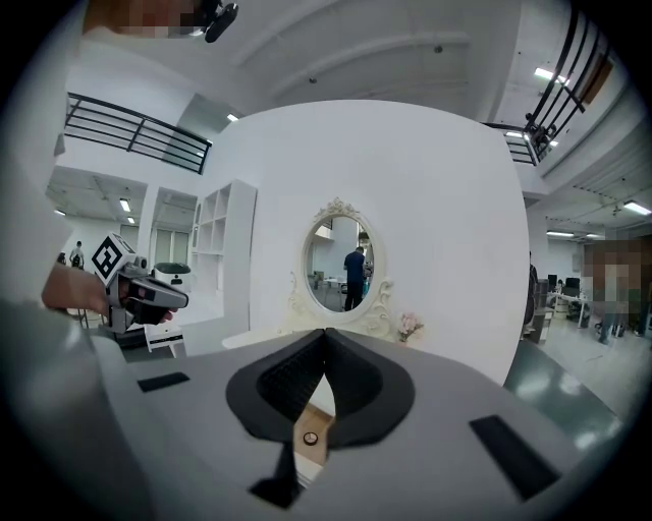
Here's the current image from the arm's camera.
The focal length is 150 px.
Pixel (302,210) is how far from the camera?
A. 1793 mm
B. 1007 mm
B
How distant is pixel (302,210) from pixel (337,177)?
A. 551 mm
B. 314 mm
B
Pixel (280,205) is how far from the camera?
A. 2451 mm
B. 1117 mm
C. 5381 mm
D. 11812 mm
B
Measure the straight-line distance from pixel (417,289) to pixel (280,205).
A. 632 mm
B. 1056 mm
B
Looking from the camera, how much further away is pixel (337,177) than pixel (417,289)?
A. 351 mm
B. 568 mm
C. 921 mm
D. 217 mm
D
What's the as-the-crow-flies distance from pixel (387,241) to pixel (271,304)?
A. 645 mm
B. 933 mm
B
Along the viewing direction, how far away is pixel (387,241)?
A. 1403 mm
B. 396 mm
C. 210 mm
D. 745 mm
D
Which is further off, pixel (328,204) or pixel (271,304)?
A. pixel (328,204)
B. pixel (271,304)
B
